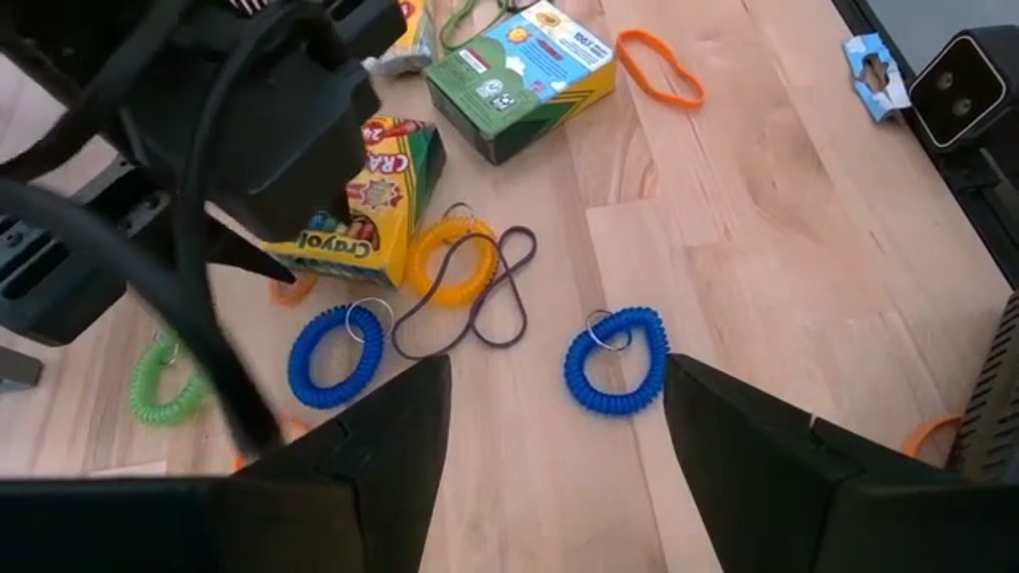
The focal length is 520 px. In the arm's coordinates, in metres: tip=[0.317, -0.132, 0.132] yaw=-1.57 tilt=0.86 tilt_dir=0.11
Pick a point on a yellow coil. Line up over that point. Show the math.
Yellow coil: pixel (454, 295)
Spot straight below the gripper: (578, 483)
Offset right in the image ~ -0.060 m
Offset up in the image ~ 0.095 m
Image right, in the arm's axes = (cos(yaw), sin(yaw)) = (cos(-1.57), sin(-1.57)) = (0.001, -1.000)
Image up, in the arm's axes = (-sin(yaw), cos(yaw)) = (1.000, 0.001)
Move = offset right * image right + offset up * image up = -0.060 * (0.001, -1.000) + 0.095 * (1.000, 0.001) = (0.095, 0.060) m
New position = tip + move = (0.317, -0.132) + (0.095, 0.060) = (0.412, -0.072) m
Distance to move = sqrt(0.095**2 + 0.060**2) = 0.112 m
Lined up before moving (within 0.02 m)? 0.112 >= 0.02, so no
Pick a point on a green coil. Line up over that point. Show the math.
Green coil: pixel (156, 414)
Spot straight below the gripper: (578, 483)
Offset right in the image ~ -0.213 m
Offset up in the image ~ 0.036 m
Image right, in the arm's axes = (cos(yaw), sin(yaw)) = (cos(-1.57), sin(-1.57)) = (0.001, -1.000)
Image up, in the arm's axes = (-sin(yaw), cos(yaw)) = (1.000, 0.001)
Move = offset right * image right + offset up * image up = -0.213 * (0.001, -1.000) + 0.036 * (1.000, 0.001) = (0.036, 0.213) m
New position = tip + move = (0.317, -0.132) + (0.036, 0.213) = (0.353, 0.081) m
Distance to move = sqrt(0.036**2 + 0.213**2) = 0.216 m
Lined up before moving (within 0.02 m)? 0.216 >= 0.02, so no
